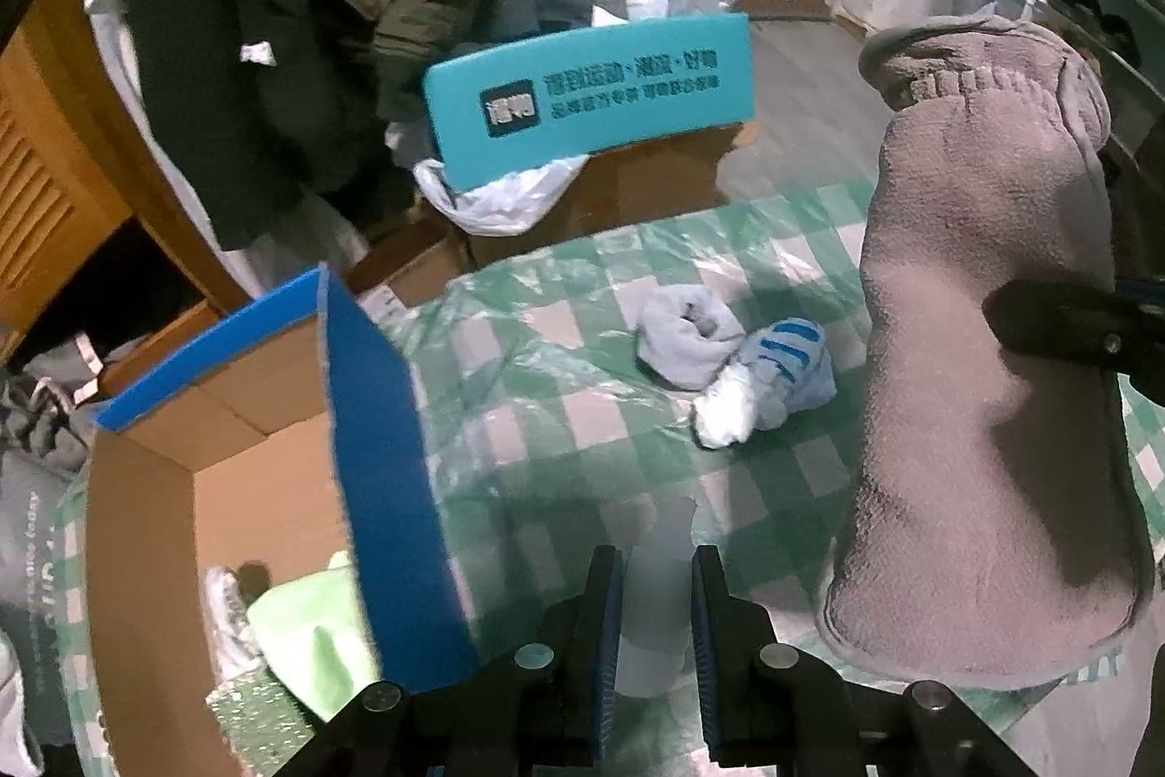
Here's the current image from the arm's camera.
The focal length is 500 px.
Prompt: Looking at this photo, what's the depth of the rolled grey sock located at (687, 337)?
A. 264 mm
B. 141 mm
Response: A.

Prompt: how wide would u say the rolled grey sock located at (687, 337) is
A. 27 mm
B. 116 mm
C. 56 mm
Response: C.

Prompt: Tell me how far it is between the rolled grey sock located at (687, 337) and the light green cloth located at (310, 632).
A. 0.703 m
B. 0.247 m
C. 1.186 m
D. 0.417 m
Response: B.

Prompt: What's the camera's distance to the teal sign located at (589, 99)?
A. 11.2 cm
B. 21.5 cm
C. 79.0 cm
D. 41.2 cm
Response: D.

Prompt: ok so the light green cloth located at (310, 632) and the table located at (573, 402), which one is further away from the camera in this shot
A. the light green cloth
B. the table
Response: B.

